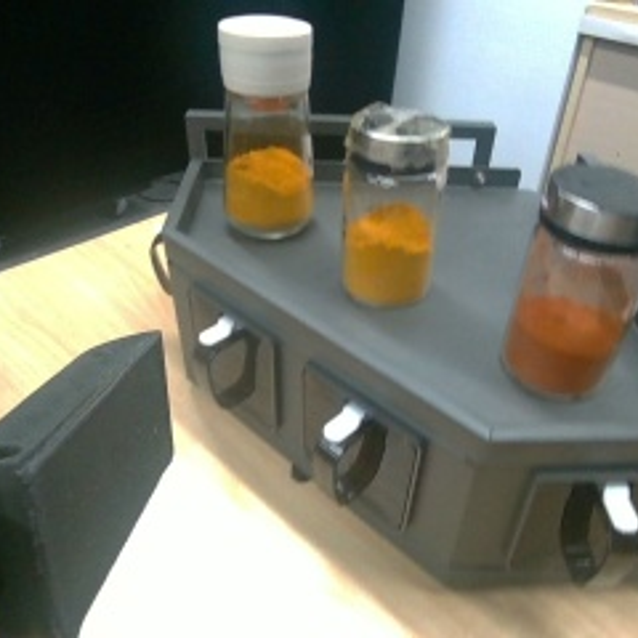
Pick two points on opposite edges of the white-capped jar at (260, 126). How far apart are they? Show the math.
True size: about 5.1 cm
Opposite edges: (227, 126), (307, 126)
Apparent size = 307 - 227 = 80 px
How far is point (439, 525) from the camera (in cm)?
30.7
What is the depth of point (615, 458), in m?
0.267
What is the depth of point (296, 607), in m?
0.330
